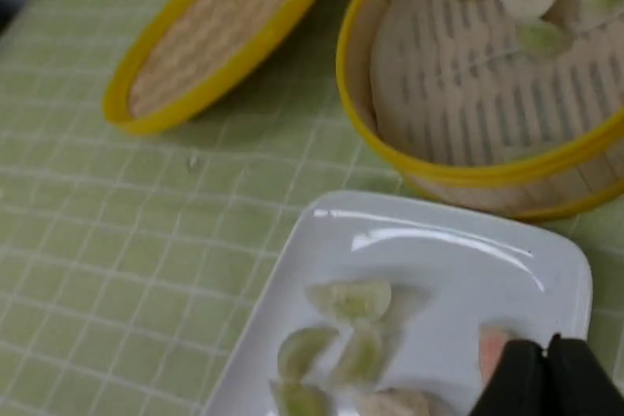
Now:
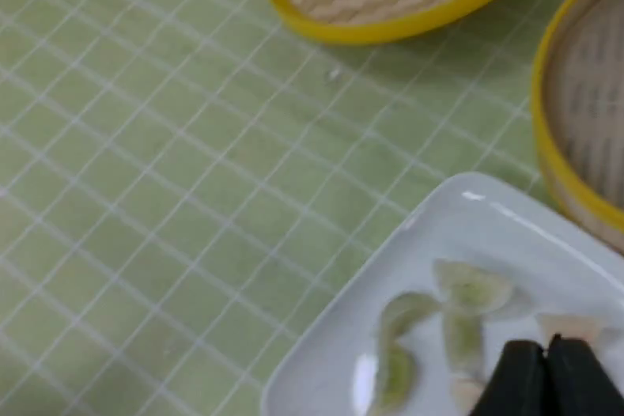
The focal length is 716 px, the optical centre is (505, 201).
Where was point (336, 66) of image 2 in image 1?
[193, 153]
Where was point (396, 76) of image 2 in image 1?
[250, 136]
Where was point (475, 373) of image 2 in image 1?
[382, 386]
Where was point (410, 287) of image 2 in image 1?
[303, 324]
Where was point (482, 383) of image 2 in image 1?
[389, 393]
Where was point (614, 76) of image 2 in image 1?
[436, 51]
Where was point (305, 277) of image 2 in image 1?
[207, 355]
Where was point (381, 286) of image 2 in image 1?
[275, 336]
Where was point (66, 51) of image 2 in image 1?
out of view
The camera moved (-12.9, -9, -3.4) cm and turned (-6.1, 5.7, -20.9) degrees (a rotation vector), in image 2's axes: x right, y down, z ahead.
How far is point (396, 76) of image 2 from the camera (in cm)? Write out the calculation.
Same point in image 1: (250, 136)
Lens distortion: small
With the camera's turn undone = (250, 136) rotated by (6.1, -5.7, 20.9) degrees = (219, -51)
Disparity in x = 219 − 396 = -177 px
Pixels from centre = 219 − 505 = -286 px
Depth = (focal length × move right − pixels from centre × move ahead) / disparity = (716 × (-12.9) − (-286) × (-3.4)) / (-177) = (-9236.4 − 972.4) / (-177) = -10208.8 / (-177) = 57.7 cm
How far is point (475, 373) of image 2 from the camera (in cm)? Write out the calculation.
Same point in image 1: (382, 386)
Lens distortion: small
With the camera's turn undone = (382, 386) rotated by (6.1, -5.7, 20.9) degrees = (266, 243)
Disparity in x = 266 − 475 = -209 px
Pixels from centre = 266 − 505 = -239 px
Depth = (focal length × move right − pixels from centre × move ahead) / disparity = (716 × (-12.9) − (-239) × (-3.4)) / (-209) = (-9236.4 − 812.6) / (-209) = -10049 / (-209) = 48.1 cm
